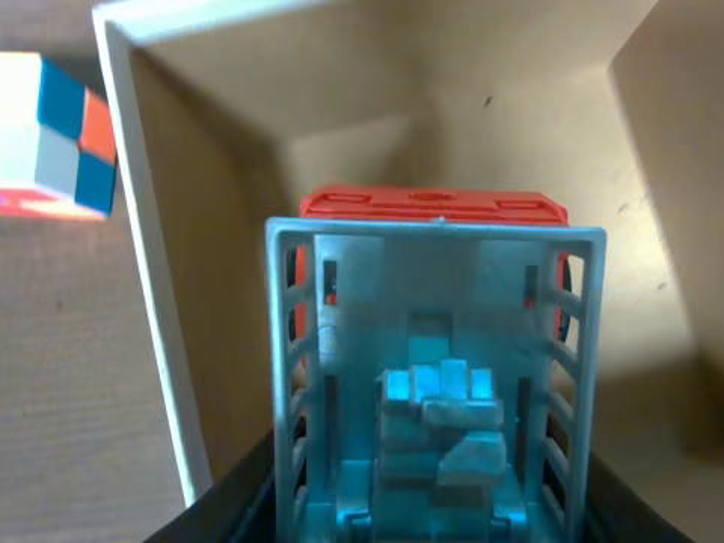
The distance from the camera to pixel x=696, y=418 is 20 centimetres.
Looking at pixel x=211, y=472 and pixel x=296, y=506, the one further back is pixel x=211, y=472.
Pixel x=696, y=337 has a depth from the camera of 20 centimetres.
The camera is separated from pixel x=12, y=74 by 19 centimetres.
The estimated depth of pixel x=255, y=88 from the camera is 18 centimetres.
As far as I can tell, pixel x=684, y=127 is 18 centimetres from the camera.
